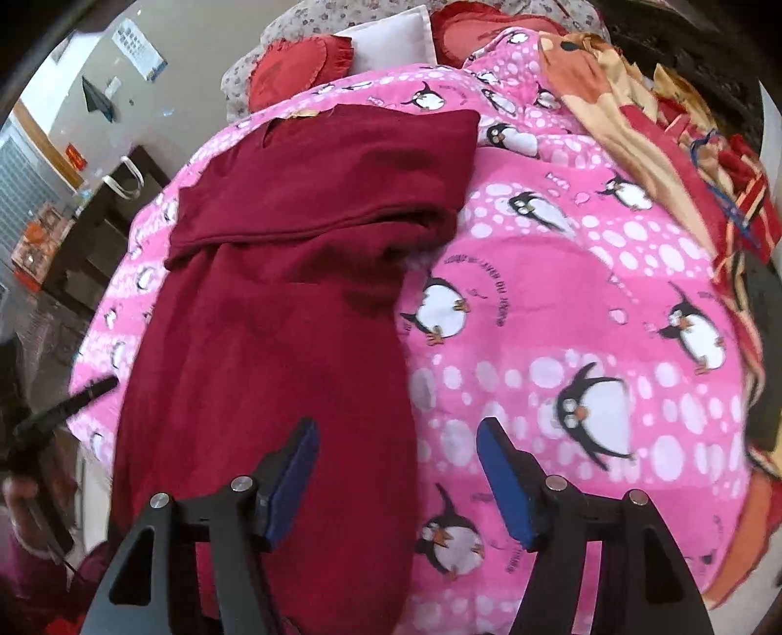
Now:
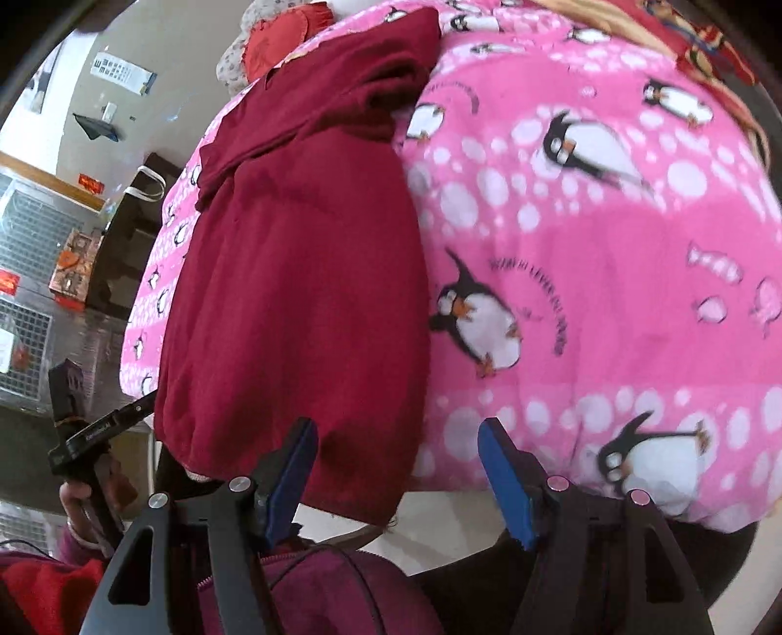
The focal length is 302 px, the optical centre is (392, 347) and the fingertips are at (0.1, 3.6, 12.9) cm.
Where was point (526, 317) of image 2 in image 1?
[491, 545]
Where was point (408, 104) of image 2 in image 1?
[423, 253]
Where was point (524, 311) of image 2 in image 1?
[491, 540]
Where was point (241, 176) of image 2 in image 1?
[219, 266]
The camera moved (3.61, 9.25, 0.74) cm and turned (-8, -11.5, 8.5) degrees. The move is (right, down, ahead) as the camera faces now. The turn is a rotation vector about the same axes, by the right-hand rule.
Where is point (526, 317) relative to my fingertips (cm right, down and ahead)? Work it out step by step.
In image 1: (491, 545)
Lens distortion: too large to triangulate
Depth by eye ≈ 12.5 cm
Right of the camera ≈ 6.0 cm
Down from the camera ≈ -1.4 cm
From the fingertips = (right, down, depth) - fingertips = (6.0, -1.4, 12.5) - (0.1, 3.6, 12.9) = (5.9, -5.0, -0.4) cm
If I closed now, would that point be between the fingertips? no
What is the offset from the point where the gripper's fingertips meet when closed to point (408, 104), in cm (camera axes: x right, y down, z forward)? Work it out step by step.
In image 1: (423, 253)
Lens distortion: too large to triangulate
Depth by eye ≈ 17.7 cm
Right of the camera ≈ 1.2 cm
Down from the camera ≈ -18.8 cm
From the fingertips = (right, down, depth) - fingertips = (1.2, -18.8, 17.7) - (0.1, 3.6, 12.9) = (1.1, -22.4, 4.8) cm
If I closed now, would that point be between the fingertips? no
